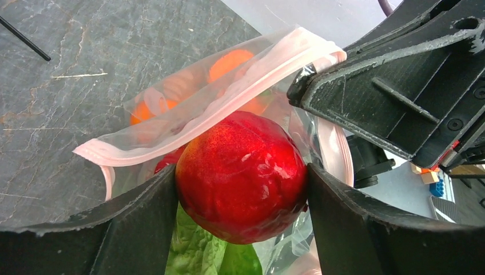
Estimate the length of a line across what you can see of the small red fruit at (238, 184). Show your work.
Real size: about 6.5 cm
Endpoints: (191, 217), (295, 146)
Size in pixels = sqrt((295 - 191)^2 + (217 - 146)^2) = 126 px
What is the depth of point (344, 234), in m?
0.088
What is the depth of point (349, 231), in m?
0.085
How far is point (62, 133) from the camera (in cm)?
31.5
